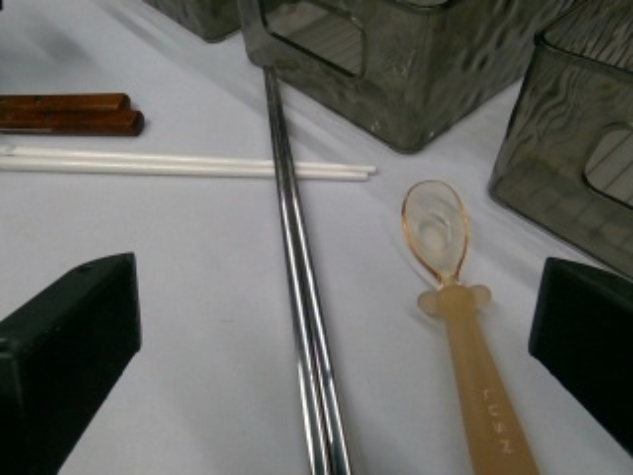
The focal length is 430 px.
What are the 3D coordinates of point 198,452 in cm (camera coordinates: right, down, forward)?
(-4.1, 7.5, 14.6)

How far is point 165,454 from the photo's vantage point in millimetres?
146

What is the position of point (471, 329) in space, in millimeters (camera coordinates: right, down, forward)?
(56, 33, 158)

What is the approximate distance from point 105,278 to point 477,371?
0.124 m

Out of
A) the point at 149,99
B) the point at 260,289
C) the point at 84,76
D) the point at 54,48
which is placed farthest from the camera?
the point at 54,48

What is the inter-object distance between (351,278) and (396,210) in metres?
0.043

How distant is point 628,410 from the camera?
7.5 cm

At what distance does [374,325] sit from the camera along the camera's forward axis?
0.562 feet

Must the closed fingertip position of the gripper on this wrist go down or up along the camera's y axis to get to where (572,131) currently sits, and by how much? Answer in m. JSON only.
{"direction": "up", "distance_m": 0.047}

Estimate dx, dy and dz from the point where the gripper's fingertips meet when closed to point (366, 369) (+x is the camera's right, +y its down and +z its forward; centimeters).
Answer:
(1.7, 4.0, 4.8)

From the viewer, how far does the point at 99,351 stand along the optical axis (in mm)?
74

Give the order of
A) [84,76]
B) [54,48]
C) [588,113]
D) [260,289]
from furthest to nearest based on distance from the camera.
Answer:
[54,48]
[84,76]
[260,289]
[588,113]

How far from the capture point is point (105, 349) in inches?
2.98

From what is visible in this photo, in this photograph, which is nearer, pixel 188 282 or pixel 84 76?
pixel 188 282

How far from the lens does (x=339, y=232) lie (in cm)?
20.1

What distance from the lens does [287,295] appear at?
18.2 centimetres

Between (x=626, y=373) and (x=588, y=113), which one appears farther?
(x=588, y=113)

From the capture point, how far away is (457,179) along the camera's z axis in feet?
0.712

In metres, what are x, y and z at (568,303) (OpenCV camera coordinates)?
(0.049, 0.013, 0.086)

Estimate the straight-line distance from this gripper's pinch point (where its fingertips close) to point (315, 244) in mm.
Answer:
85

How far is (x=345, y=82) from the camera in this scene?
9.04 inches

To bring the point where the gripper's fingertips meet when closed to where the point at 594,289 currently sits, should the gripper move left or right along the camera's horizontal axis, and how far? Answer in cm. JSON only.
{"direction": "right", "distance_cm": 4.8}

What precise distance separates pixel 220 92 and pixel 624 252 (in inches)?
9.13

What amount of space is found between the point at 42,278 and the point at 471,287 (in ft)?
0.625

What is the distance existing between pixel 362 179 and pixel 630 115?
0.356 ft

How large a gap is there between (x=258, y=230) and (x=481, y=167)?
0.382 feet
